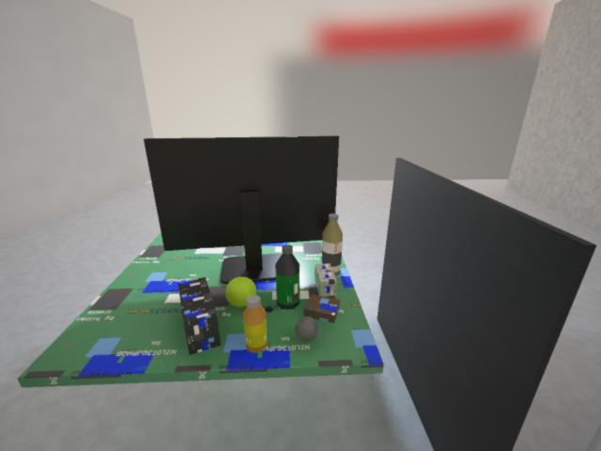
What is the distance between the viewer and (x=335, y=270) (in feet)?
3.17

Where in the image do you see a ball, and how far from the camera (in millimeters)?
[306, 329], 676 millimeters

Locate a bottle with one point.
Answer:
(254,325)

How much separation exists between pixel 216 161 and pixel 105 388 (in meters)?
1.27

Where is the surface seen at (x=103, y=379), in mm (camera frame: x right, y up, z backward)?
(-412, -322, -622)

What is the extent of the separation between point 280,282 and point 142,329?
1.188 feet

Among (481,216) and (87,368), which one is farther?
(481,216)

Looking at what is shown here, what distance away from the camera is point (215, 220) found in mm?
932

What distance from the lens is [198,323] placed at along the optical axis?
0.65 m

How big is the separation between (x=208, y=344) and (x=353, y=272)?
1801mm

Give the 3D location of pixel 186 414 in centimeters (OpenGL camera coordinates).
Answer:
(-48.9, -81.1, -127.3)

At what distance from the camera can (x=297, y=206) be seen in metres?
0.96

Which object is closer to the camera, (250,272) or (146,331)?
(146,331)

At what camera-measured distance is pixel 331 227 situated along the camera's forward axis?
92.4 cm

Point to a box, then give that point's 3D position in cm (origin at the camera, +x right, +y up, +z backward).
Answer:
(325, 280), at (7.1, -15.8, -85.3)

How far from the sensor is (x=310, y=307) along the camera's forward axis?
2.566 feet

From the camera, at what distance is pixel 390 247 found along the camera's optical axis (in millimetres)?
1588

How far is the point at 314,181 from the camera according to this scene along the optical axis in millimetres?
938

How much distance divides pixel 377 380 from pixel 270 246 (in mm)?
864

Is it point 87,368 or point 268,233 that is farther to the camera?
point 268,233
